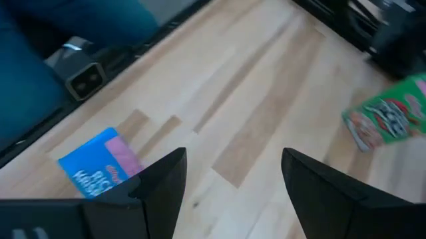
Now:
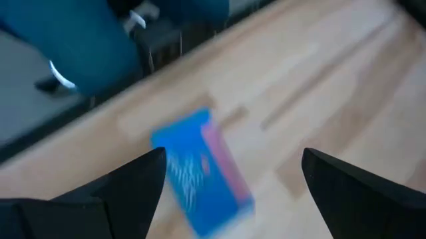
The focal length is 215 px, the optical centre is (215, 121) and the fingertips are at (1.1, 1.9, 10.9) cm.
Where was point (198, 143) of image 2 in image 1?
[106, 158]
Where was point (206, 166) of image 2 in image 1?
[116, 177]
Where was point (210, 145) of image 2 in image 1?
[118, 157]
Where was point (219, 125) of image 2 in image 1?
[153, 138]
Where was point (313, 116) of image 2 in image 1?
[240, 111]
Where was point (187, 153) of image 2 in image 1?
[96, 168]
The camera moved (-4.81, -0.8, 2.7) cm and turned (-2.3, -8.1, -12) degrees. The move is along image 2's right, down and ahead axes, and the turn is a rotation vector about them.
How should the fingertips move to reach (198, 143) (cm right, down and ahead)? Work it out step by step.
Match in image 1: (106, 158)
Lens distortion: small
Without the rotation = (106, 158) rotated by (2.3, 8.1, 12) degrees = (138, 128)
Shift in x = 138 - 198 = -60 px
Pixels from centre = 138 - 215 = -77 px
Depth = (focal length * move right - pixels from centre * move ahead) / shift = (215 * (-4.81) - (-77) * 2.7) / (-60) = (-1034.15 - (-207.9)) / (-60) = -826.25 / (-60) = 13.8 cm
Right of the camera = (x - centre x) * depth / focal length = (198 - 215) * 13.8 / 215 = -1.1 cm
Down from the camera = (y - centre y) * depth / focal length = (143 - 121) * 13.8 / 215 = 1.4 cm
Offset = (right, down, depth) - fingertips = (-1.1, 1.4, 13.8) - (1.1, 1.9, 10.9) = (-2.2, -0.5, 2.9) cm
Is that point where the fingertips would close? no
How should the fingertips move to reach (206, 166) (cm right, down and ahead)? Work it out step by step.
Match in image 1: (116, 177)
Lens distortion: small
Without the rotation = (116, 177) rotated by (2.3, 8.1, 12) degrees = (143, 148)
Shift in x = 143 - 206 = -63 px
Pixels from centre = 143 - 215 = -72 px
Depth = (focal length * move right - pixels from centre * move ahead) / shift = (215 * (-4.81) - (-72) * 2.7) / (-63) = (-1034.15 - (-194.4)) / (-63) = -839.75 / (-63) = 13.3 cm
Right of the camera = (x - centre x) * depth / focal length = (206 - 215) * 13.3 / 215 = -0.6 cm
Down from the camera = (y - centre y) * depth / focal length = (166 - 121) * 13.3 / 215 = 2.8 cm
Offset = (right, down, depth) - fingertips = (-0.6, 2.8, 13.3) - (1.1, 1.9, 10.9) = (-1.7, 0.9, 2.4) cm
Is that point where the fingertips would close? no
